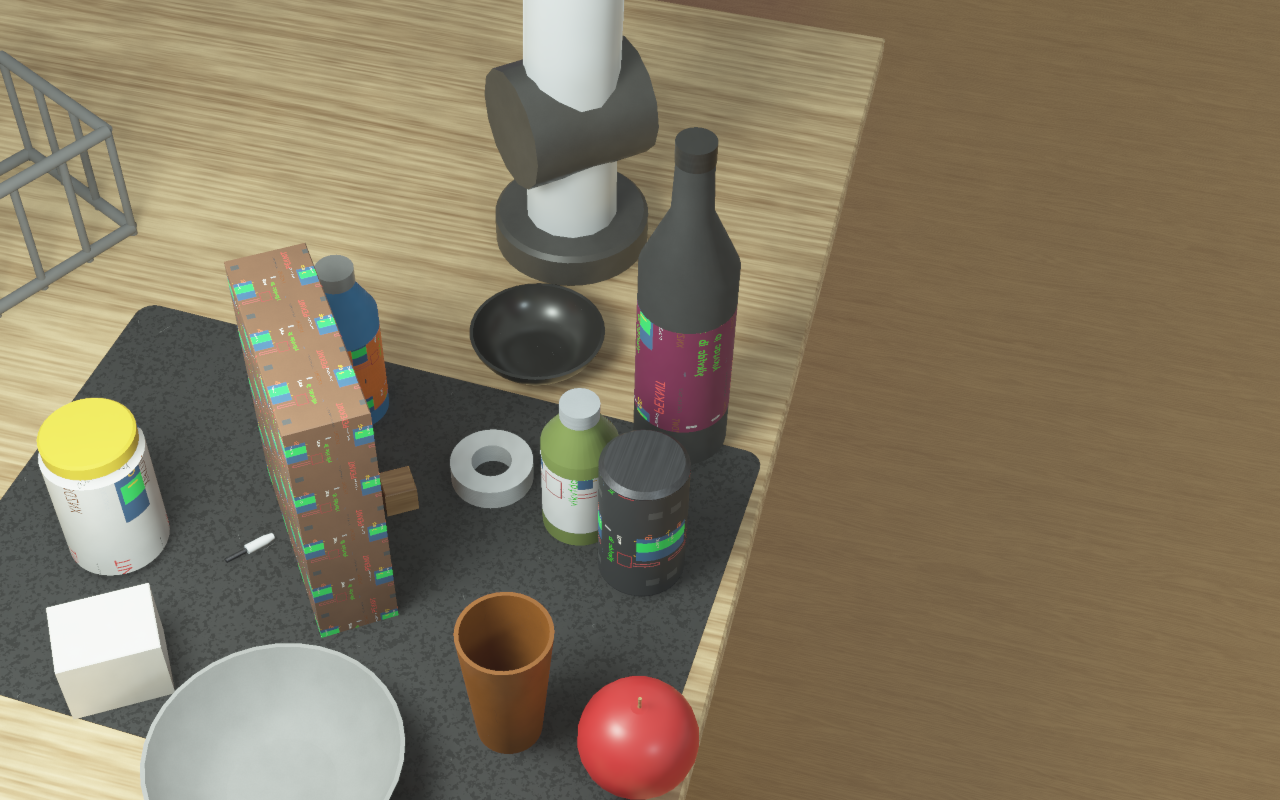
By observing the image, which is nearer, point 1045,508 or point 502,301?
point 502,301

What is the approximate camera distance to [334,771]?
3.913 ft

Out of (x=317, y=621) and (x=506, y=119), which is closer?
(x=317, y=621)

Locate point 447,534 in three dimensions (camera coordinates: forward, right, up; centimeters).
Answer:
(133.9, -14.9, -10.4)

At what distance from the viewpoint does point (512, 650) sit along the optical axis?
120.0 centimetres

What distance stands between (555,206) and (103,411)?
437 mm

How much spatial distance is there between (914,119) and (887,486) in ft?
2.511

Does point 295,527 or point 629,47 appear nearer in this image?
point 295,527

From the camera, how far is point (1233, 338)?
2.436 m

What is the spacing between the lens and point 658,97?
1713 mm

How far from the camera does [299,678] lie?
47.84 inches

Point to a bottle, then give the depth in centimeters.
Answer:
[573, 467], 126.7 centimeters

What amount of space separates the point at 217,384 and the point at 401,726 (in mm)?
406

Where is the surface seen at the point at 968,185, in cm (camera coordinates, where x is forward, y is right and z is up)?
(264.6, 50.1, 32.7)

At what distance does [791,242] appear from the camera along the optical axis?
157.4cm

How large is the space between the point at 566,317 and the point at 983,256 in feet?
3.953

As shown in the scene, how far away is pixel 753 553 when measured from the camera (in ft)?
7.090

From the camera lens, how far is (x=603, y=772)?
1.148m

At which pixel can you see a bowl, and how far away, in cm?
[537, 333], 148.2 cm
